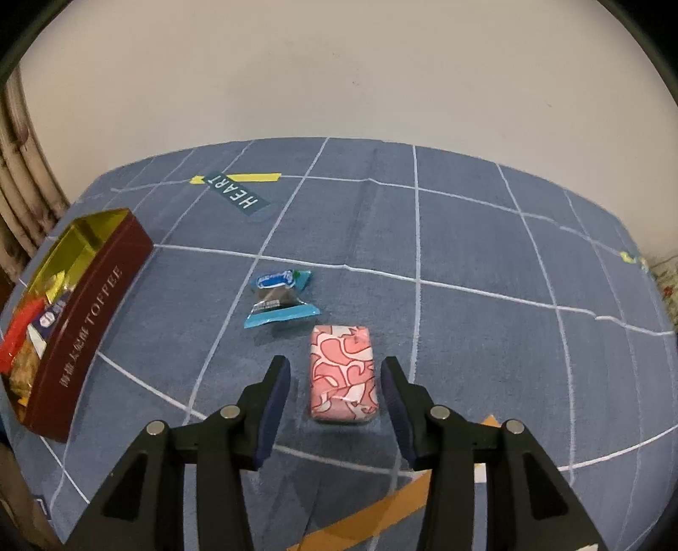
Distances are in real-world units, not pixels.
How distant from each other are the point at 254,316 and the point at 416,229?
0.152 meters

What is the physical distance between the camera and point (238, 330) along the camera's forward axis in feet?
0.539

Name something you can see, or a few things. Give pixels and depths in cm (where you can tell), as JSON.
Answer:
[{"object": "tin", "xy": [91, 335]}, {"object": "blue checked tablecloth", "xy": [466, 254], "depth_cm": 19.4}, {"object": "blue-wrapped sweet", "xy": [280, 299], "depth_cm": 14.8}, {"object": "pink patterned packet", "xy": [343, 375], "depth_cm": 12.0}]

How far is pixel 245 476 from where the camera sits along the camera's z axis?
4.33 inches

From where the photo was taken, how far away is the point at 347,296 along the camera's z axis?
0.578 ft

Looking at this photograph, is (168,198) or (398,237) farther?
(168,198)

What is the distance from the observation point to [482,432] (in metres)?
0.066

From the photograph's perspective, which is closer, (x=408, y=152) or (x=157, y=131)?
(x=408, y=152)

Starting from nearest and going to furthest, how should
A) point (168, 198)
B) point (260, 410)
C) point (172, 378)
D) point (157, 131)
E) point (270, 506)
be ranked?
1. point (260, 410)
2. point (270, 506)
3. point (172, 378)
4. point (168, 198)
5. point (157, 131)

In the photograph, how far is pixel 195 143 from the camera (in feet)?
1.249

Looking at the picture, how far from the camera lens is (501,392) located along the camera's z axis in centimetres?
12.9

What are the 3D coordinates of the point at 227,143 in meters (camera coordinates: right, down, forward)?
(-0.183, -0.256, 0.368)

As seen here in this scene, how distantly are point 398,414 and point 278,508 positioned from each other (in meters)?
0.088

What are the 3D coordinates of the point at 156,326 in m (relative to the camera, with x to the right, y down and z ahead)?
(-0.139, 0.026, 0.168)

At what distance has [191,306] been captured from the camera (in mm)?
178

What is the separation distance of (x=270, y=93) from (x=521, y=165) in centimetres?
39.1

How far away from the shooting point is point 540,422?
0.367ft

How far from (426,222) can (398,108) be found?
0.198 metres
